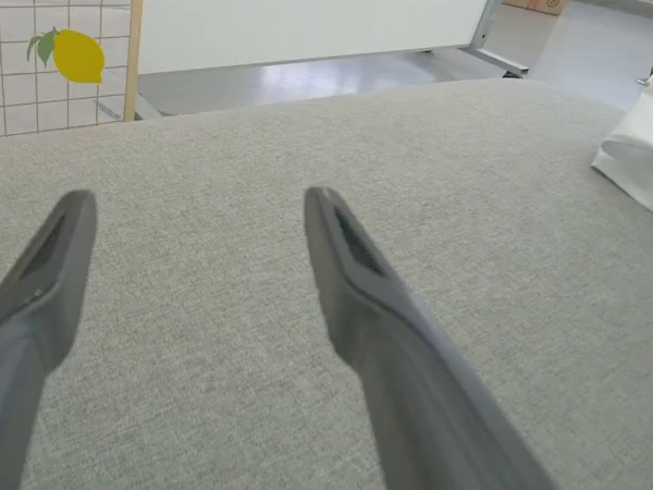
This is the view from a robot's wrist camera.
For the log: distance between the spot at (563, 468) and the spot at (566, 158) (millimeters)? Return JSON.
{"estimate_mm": 274}
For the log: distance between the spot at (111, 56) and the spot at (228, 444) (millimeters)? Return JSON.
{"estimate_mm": 734}
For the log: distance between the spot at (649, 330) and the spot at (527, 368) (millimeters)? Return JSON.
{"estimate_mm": 75}
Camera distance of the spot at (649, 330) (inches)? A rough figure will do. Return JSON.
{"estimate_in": 11}
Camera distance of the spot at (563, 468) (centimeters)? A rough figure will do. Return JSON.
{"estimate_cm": 20}
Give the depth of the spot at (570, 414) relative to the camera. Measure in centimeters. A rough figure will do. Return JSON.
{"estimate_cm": 22}
